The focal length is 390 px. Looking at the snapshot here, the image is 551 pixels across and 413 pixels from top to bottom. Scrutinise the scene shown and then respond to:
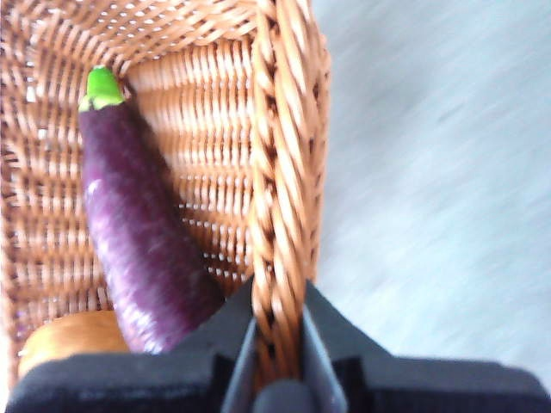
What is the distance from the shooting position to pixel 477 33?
0.805 feet

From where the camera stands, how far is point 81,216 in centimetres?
23.4

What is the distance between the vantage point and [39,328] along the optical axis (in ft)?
0.69

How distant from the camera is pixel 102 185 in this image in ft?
0.62

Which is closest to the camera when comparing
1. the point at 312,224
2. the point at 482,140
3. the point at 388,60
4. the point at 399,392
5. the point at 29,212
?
the point at 399,392

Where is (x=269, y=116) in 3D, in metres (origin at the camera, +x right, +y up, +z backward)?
(-0.004, 0.024, -0.103)

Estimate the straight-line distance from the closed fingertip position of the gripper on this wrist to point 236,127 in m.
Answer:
0.08

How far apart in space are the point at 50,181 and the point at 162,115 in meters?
0.08

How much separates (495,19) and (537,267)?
0.15 m

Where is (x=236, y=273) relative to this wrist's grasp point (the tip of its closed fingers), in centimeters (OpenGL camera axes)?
(-2.1, -0.5, -4.1)

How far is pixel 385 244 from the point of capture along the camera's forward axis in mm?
258

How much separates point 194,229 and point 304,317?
0.367ft

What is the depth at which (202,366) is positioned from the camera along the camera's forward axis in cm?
5.6

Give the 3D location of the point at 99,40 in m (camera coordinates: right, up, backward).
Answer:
(-0.104, 0.093, -0.221)

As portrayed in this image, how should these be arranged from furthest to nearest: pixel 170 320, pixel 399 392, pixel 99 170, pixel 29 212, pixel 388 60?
pixel 388 60 > pixel 29 212 > pixel 99 170 > pixel 170 320 > pixel 399 392

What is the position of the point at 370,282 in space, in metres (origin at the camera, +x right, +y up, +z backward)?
(0.059, -0.052, -0.259)

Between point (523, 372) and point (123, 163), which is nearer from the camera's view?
point (523, 372)

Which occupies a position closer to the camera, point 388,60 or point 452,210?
point 452,210

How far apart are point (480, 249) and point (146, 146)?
7.89 inches

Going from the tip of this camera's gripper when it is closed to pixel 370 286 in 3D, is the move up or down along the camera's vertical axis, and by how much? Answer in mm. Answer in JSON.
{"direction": "down", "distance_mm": 29}

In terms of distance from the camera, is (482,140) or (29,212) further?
(482,140)

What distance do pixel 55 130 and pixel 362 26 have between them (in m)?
0.22

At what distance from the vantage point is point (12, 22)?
204mm

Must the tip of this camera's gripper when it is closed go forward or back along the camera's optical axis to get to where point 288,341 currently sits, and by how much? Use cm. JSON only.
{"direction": "back", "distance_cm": 3.6}

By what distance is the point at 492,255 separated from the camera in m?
0.22

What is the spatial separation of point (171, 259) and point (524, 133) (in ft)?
0.67

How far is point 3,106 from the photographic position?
20.9cm
